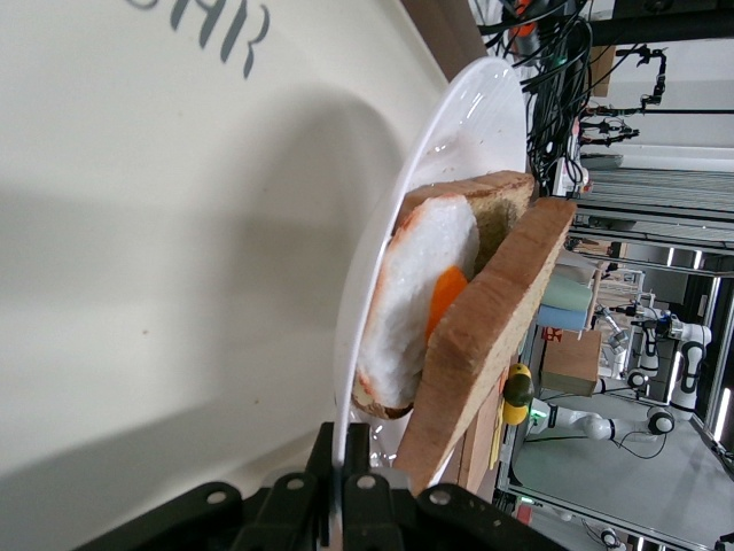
From this vantage point, how far off is the point at (641,22) (cm)? Answer in a sentence.
Looking through the camera, the point at (641,22) is about 75cm away.
Along the optical axis, what's the offset from the point at (72,336) to the egg slice near (420,299) (cm)? Answer in a sentence.
The depth gap between the point at (72,336) and the farther egg slice near (420,299) is 4cm.
Find the depth of the point at (411,32). Use cm. Answer in a sentence.
In this image, the depth of the point at (411,32) is roughly 29cm.
Looking at this photo, is the top slice near (493,321) or the point at (551,504) farther from where the picture was taken? Answer in a sentence.
Depth comparison of the top slice near (493,321) and the point at (551,504): the farther is the point at (551,504).
Camera distance of the point at (57,278) (cm)? Answer in a sentence.
The camera is separated from the point at (57,278) by 12cm.
